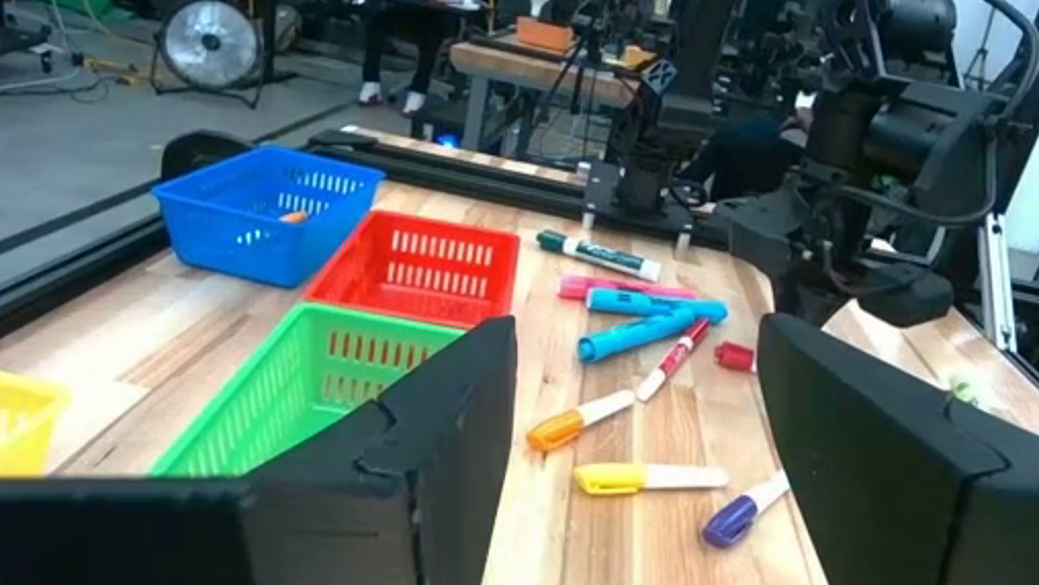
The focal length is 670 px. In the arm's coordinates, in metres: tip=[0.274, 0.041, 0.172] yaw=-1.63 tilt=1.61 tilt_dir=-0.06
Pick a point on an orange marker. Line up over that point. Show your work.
Orange marker: pixel (559, 430)
Going straight down, the gripper lands: below the picture
Gap right in the picture ≈ 0.003 m
Gap up in the picture ≈ 0.228 m
Picture right, in the arm's axes = (cos(yaw), sin(yaw)) = (cos(-1.63), sin(-1.63)) = (-0.059, -0.998)
Picture up, in the arm's axes = (-sin(yaw), cos(yaw)) = (0.998, -0.059)
Move = gap right * picture right + gap up * picture up = 0.003 * (-0.059, -0.998) + 0.228 * (0.998, -0.059) = (0.227, -0.016) m
New position = tip + move = (0.274, 0.041) + (0.227, -0.016) = (0.501, 0.025) m
Length of the move = sqrt(0.227^2 + (-0.016)^2) = 0.228 m
Lined up before moving (within 0.02 m)? 0.228 >= 0.02, so no
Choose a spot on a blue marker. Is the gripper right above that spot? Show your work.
Blue marker: pixel (622, 338)
Going straight down, the gripper lands: below the picture
Gap right in the picture ≈ 0.043 m
Gap up in the picture ≈ 0.336 m
Picture right, in the arm's axes = (cos(yaw), sin(yaw)) = (cos(-1.63), sin(-1.63)) = (-0.059, -0.998)
Picture up, in the arm's axes = (-sin(yaw), cos(yaw)) = (0.998, -0.059)
Move = gap right * picture right + gap up * picture up = 0.043 * (-0.059, -0.998) + 0.336 * (0.998, -0.059) = (0.333, -0.063) m
New position = tip + move = (0.274, 0.041) + (0.333, -0.063) = (0.607, -0.022) m
Length of the move = sqrt(0.333^2 + (-0.063)^2) = 0.339 m
Lined up (within 0.02 m)? 0.339 >= 0.02, so no
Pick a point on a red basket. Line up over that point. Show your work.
Red basket: pixel (418, 268)
Going straight down, the gripper lands: below the picture
Gap right in the picture ≈ -0.116 m
Gap up in the picture ≈ 0.379 m
Picture right, in the arm's axes = (cos(yaw), sin(yaw)) = (cos(-1.63), sin(-1.63)) = (-0.059, -0.998)
Picture up, in the arm's axes = (-sin(yaw), cos(yaw)) = (0.998, -0.059)
Move = gap right * picture right + gap up * picture up = -0.116 * (-0.059, -0.998) + 0.379 * (0.998, -0.059) = (0.385, 0.093) m
New position = tip + move = (0.274, 0.041) + (0.385, 0.093) = (0.659, 0.134) m
Length of the move = sqrt(0.385^2 + 0.093^2) = 0.396 m
Lined up before moving (within 0.02 m)? 0.396 >= 0.02, so no
